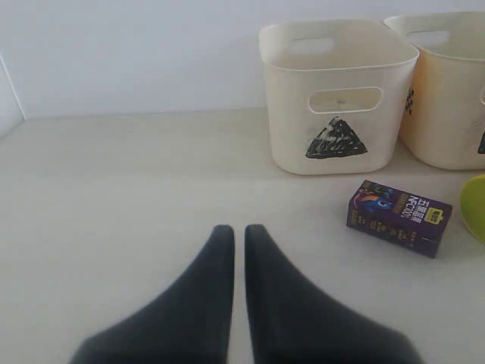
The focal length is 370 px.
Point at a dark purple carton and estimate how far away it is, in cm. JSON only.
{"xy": [410, 220], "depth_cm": 35.7}
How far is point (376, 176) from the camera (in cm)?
48.0
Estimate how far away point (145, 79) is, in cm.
68.4
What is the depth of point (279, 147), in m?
0.485
